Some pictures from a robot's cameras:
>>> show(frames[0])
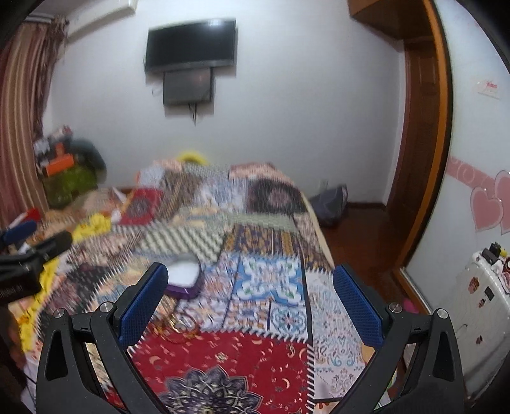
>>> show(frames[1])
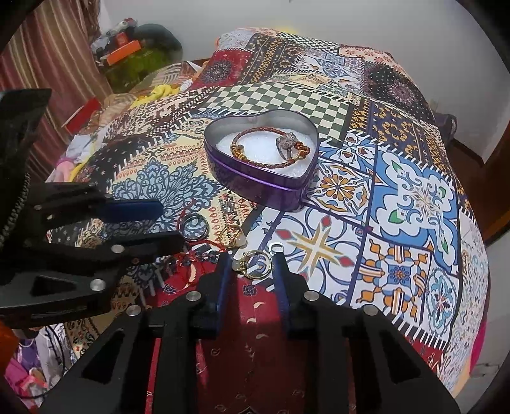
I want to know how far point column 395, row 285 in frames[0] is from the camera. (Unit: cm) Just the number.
96.9
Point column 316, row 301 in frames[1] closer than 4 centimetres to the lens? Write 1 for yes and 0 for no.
0
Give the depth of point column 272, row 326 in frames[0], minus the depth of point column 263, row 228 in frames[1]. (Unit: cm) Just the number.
11.0
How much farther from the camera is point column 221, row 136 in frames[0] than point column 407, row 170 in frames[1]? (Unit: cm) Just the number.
135.5
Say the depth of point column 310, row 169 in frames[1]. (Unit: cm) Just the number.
12.9
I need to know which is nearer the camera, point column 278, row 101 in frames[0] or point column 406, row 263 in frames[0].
point column 406, row 263 in frames[0]
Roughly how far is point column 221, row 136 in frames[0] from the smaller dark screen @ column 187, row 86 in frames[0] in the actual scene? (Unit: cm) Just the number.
50.4
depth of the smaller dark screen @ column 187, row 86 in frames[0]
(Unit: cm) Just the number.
123.9
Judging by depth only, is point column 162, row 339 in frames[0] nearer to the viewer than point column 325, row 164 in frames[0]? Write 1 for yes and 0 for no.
1
